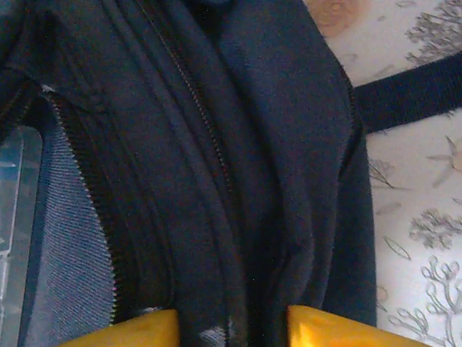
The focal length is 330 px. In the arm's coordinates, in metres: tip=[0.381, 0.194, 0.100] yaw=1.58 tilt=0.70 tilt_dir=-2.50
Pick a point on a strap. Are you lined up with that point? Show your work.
Strap: pixel (444, 85)
Where the gripper would land if lowered straight down: (232, 322)
Gap right in the picture ≈ 0.070 m
Gap up in the picture ≈ 0.090 m
Picture right, in the arm's axes = (cos(yaw), sin(yaw)) = (cos(1.58), sin(1.58)) = (-0.009, 1.000)
Picture up, in the arm's axes = (-sin(yaw), cos(yaw)) = (-1.000, -0.009)
Move = gap right × picture right + gap up × picture up = 0.070 × (-0.009, 1.000) + 0.090 × (-1.000, -0.009) = (-0.091, 0.069) m
New position = tip + move = (0.381, 0.194) + (-0.091, 0.069) = (0.290, 0.263) m
Distance to move = √((-0.091)² + 0.069²) = 0.114 m
Lined up (within 0.02 m)? 0.114 ≥ 0.02, so no
